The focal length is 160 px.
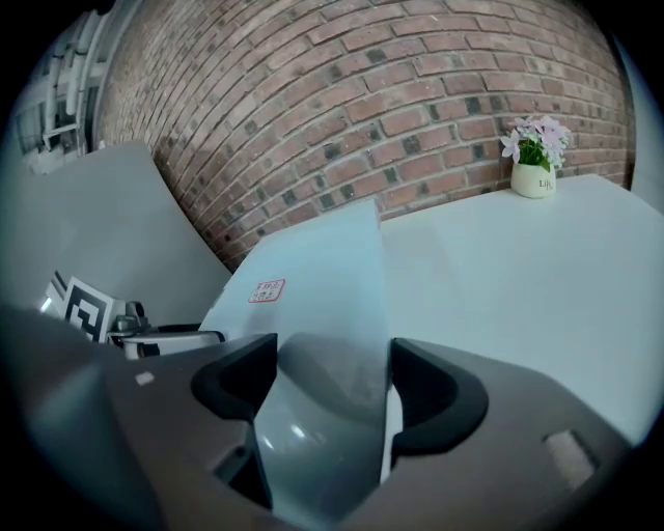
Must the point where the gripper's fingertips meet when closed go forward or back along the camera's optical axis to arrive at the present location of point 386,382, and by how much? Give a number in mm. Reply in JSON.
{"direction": "back", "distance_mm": 41}

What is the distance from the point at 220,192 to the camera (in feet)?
1.485

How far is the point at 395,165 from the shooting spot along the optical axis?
0.332m

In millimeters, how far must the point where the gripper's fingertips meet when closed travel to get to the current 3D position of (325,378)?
33

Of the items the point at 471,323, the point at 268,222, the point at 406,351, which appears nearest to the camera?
the point at 406,351

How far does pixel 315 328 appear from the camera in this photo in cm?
9.7

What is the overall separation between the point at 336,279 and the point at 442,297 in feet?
0.563

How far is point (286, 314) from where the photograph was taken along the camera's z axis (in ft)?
0.359

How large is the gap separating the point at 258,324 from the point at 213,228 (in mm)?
670

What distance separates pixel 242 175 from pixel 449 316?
1.968 feet

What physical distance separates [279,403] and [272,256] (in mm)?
132

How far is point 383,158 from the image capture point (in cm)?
32.8

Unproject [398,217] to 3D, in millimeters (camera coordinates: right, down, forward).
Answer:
(178, -125, 406)

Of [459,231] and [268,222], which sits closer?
[459,231]

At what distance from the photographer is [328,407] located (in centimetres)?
6.4

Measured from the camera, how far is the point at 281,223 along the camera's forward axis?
497 mm

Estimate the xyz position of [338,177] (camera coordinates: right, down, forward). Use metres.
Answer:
(0.011, -0.221, 0.379)

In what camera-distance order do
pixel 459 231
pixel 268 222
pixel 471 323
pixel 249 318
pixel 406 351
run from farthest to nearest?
pixel 268 222 > pixel 459 231 > pixel 471 323 > pixel 249 318 > pixel 406 351

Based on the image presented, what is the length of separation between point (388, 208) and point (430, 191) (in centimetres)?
12.1

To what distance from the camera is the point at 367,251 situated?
0.118 meters

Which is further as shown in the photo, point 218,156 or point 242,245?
point 242,245

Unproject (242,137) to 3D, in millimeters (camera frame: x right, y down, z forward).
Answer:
(-261, -354, 333)

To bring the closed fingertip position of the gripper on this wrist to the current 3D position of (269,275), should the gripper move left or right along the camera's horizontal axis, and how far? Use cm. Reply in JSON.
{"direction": "left", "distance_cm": 5.5}

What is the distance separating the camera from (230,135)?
32.9 centimetres

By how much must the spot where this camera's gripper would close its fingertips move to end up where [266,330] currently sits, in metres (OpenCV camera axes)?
(-0.045, -0.002, 0.001)

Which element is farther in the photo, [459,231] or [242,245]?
[242,245]

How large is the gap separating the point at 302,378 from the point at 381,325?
0.056m
